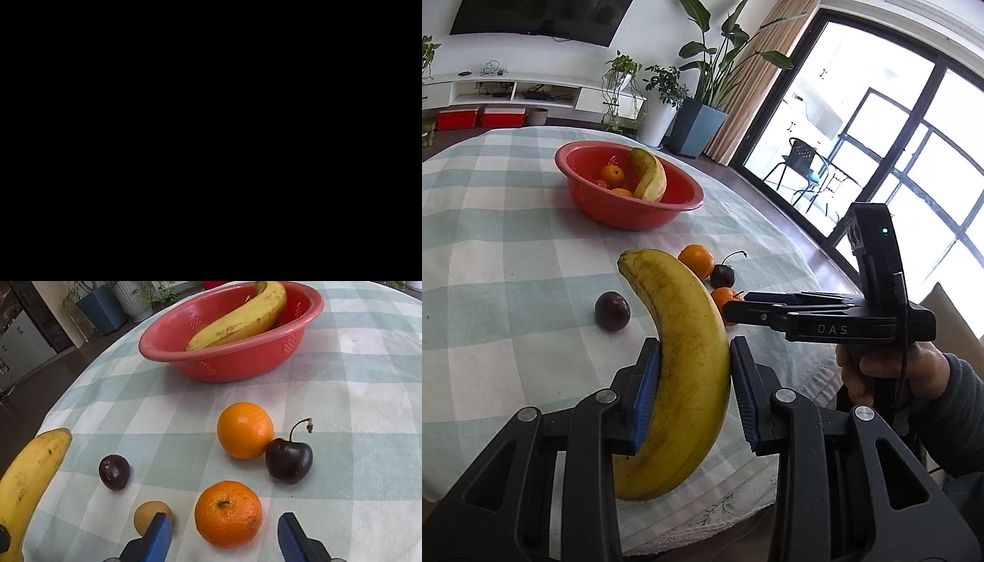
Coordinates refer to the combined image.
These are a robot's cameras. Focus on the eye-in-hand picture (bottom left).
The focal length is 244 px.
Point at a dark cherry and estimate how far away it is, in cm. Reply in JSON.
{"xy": [289, 460], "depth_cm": 14.2}
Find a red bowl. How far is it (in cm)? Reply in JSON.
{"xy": [234, 363], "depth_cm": 18.9}
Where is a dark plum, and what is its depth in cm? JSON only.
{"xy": [115, 472], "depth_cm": 18.6}
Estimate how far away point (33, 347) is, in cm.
255.6
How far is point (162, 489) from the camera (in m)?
0.185
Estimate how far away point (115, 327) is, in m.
2.125
